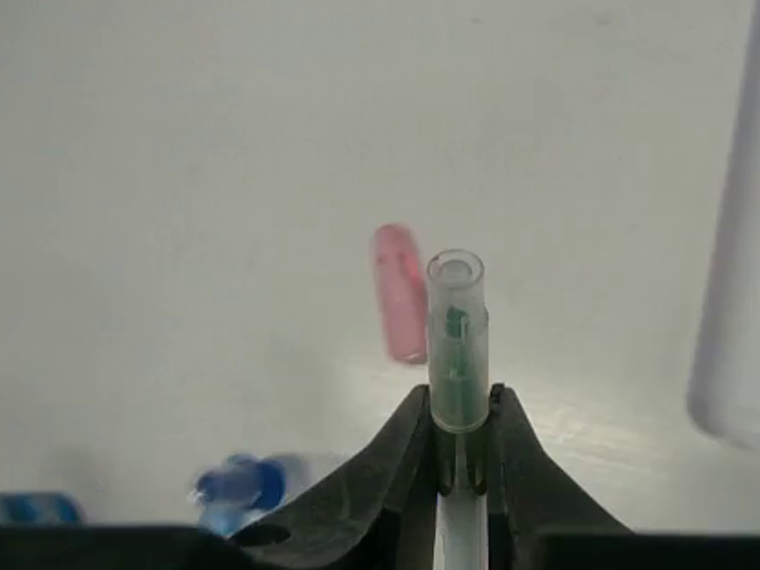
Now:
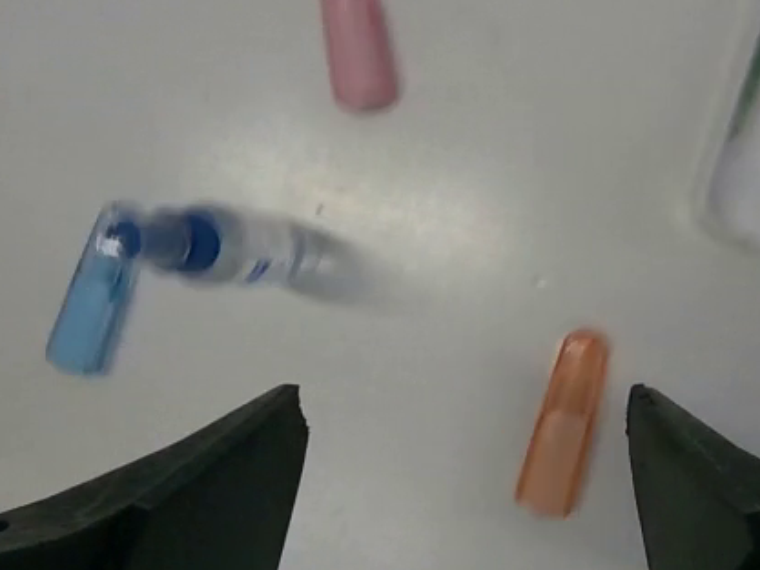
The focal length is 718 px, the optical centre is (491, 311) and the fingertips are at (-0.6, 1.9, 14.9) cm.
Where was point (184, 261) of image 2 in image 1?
[255, 501]
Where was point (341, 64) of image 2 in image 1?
[392, 330]
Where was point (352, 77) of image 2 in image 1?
[400, 339]
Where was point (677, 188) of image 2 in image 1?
[675, 397]
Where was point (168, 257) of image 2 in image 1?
[243, 500]
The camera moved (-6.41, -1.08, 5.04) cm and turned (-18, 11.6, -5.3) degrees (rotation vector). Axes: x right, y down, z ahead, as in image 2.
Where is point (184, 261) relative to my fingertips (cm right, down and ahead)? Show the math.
In image 1: (255, 501)
Lens distortion: small
With the camera's turn undone = (255, 501) rotated by (18, -11.6, 5.3) degrees = (82, 247)
Shift in x = 82 - 184 = -102 px
Pixels from centre = 82 - 491 = -409 px
Depth = (focal length * move right - pixels from centre * move ahead) / shift = (718 * (-6.41) - (-409) * 5.04) / (-102) = (-4602.38 - (-2061.36)) / (-102) = -2541.02 / (-102) = 24.9 cm
Right of the camera = (x - centre x) * depth / focal length = (184 - 491) * 24.9 / 718 = -10.6 cm
Down from the camera = (y - centre y) * depth / focal length = (261 - 311) * 24.9 / 718 = -1.7 cm
Offset = (right, down, depth) - fingertips = (-10.6, -1.7, 24.9) - (-0.6, 1.9, 14.9) = (-10.0, -3.6, 10.0) cm
If I closed now, would that point be between the fingertips? no
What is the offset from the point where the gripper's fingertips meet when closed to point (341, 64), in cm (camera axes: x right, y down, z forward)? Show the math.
In image 1: (392, 330)
Lens distortion: small
With the camera's turn undone = (392, 330) rotated by (18, -11.6, 5.3) degrees = (238, 75)
Shift in x = 238 - 341 = -103 px
Pixels from centre = 238 - 491 = -253 px
Depth = (focal length * move right - pixels from centre * move ahead) / shift = (718 * (-6.41) - (-253) * 5.04) / (-103) = (-4602.38 - (-1275.12)) / (-103) = -3327.26 / (-103) = 32.3 cm
Right of the camera = (x - centre x) * depth / focal length = (341 - 491) * 32.3 / 718 = -6.7 cm
Down from the camera = (y - centre y) * depth / focal length = (64 - 311) * 32.3 / 718 = -11.1 cm
Offset = (right, down, depth) - fingertips = (-6.7, -11.1, 32.3) - (-0.6, 1.9, 14.9) = (-6.1, -13.0, 17.4) cm
If I closed now, would that point be between the fingertips? no
